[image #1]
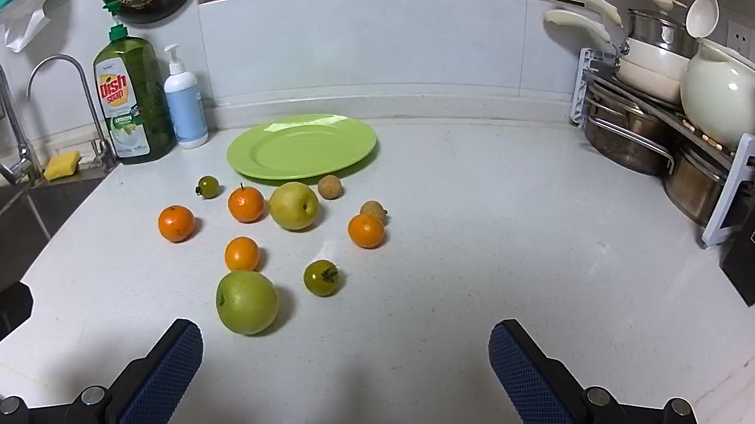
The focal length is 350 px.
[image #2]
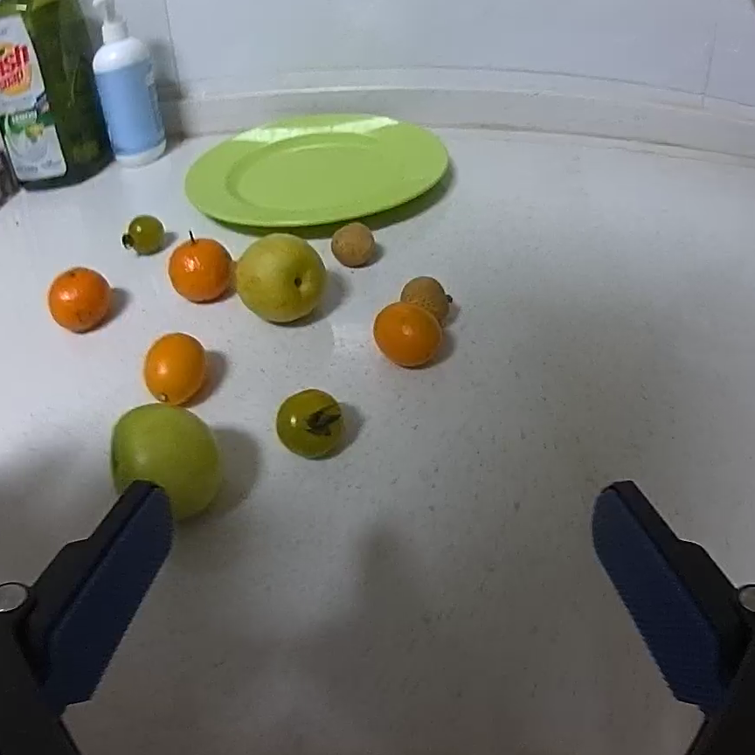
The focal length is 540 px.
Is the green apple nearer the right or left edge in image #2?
left

